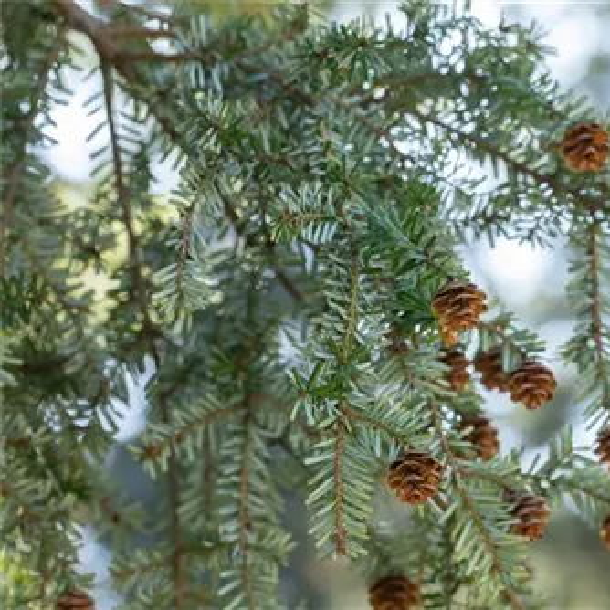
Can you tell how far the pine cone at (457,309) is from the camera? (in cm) 59.5 centimetres
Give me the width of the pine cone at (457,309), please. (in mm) 16 millimetres
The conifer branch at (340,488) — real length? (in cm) 5.1 centimetres
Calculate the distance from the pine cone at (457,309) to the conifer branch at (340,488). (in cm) 7.4 centimetres
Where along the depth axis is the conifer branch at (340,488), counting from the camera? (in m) 0.611 metres
